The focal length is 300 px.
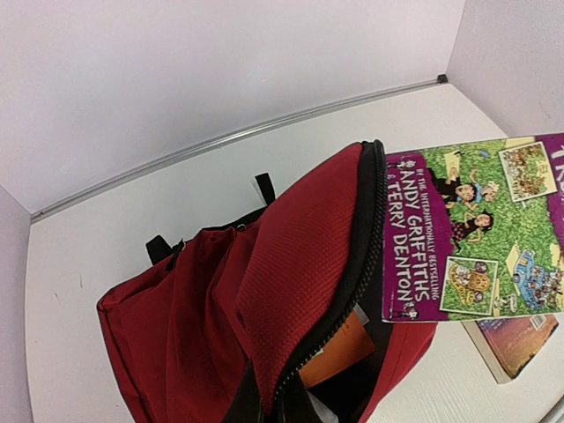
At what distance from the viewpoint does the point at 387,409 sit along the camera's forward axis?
1.003ft

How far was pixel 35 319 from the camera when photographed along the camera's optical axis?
40.4cm

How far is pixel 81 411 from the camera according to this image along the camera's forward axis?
31.7 centimetres

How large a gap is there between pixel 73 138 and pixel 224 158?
0.309 metres

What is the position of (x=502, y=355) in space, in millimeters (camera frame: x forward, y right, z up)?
(289, 309, -202)

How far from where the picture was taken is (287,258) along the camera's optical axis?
0.285ft

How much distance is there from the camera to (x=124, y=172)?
0.593 metres

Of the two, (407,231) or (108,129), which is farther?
(108,129)

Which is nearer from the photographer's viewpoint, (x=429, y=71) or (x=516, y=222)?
(x=516, y=222)

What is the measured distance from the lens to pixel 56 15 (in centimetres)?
30.7

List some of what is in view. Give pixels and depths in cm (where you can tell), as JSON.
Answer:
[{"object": "orange book", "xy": [339, 348]}, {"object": "zipper", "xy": [292, 366], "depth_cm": 7.1}]

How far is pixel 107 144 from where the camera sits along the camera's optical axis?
1.738ft

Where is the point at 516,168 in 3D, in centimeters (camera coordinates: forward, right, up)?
(16.2, 17.0, 2.6)

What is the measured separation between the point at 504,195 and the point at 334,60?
1.657ft

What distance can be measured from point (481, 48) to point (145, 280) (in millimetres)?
859

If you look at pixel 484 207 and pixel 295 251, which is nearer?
pixel 295 251

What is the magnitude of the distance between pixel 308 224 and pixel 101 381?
45.3 centimetres

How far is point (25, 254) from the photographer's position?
48.9 cm
